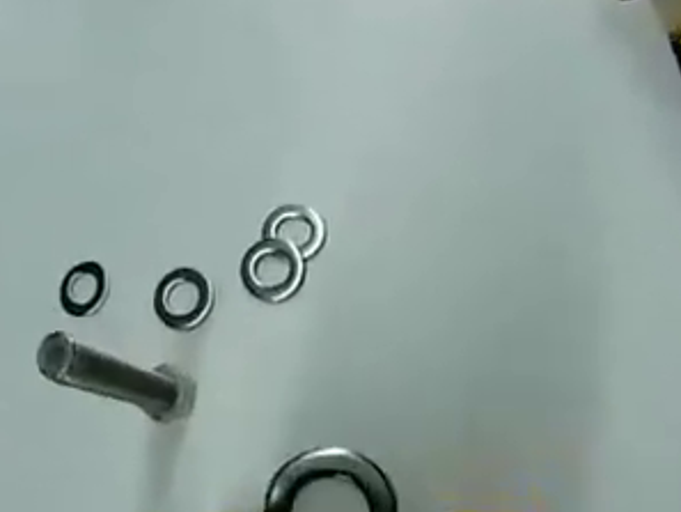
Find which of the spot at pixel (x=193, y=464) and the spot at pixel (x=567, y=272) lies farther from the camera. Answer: spot at pixel (x=567, y=272)
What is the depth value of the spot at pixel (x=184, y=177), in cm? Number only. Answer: 16.1
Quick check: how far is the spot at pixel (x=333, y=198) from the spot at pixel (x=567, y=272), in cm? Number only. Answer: 8.0
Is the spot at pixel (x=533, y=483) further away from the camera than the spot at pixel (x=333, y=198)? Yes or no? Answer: no
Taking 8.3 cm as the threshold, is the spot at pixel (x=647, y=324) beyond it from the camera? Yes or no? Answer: yes
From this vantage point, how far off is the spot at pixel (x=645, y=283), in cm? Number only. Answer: 14.2
